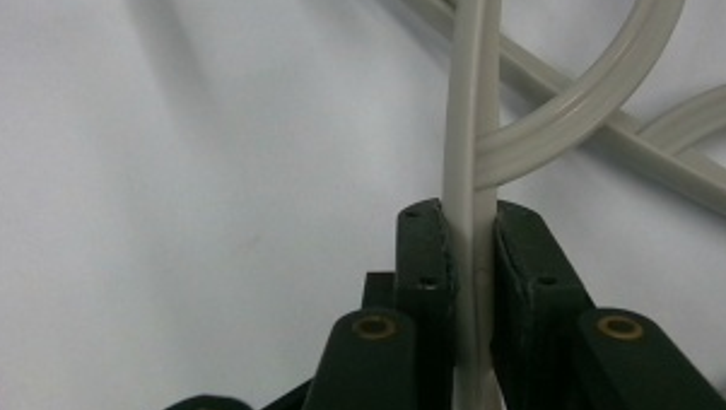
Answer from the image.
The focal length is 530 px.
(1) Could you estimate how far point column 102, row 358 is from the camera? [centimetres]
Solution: 13.3 cm
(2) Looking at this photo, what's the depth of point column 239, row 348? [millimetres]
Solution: 128 mm
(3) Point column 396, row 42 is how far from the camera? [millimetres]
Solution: 136 mm
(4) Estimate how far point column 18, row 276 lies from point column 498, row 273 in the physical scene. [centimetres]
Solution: 12.3 cm
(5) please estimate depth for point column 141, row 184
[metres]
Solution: 0.140 m
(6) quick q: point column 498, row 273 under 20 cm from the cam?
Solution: yes
